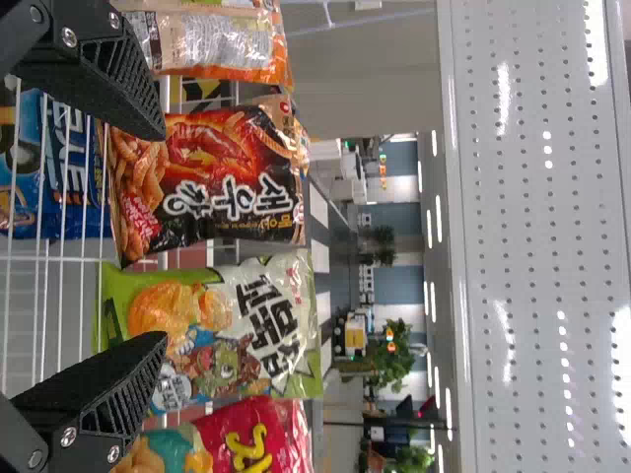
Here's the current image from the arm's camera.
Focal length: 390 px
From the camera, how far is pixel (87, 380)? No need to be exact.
approximately 11 centimeters
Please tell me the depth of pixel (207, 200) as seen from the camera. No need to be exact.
approximately 40 centimeters
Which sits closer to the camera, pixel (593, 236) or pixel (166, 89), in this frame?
pixel (593, 236)
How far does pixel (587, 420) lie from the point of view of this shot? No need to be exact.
approximately 37 centimeters
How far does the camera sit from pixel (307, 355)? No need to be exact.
approximately 43 centimeters
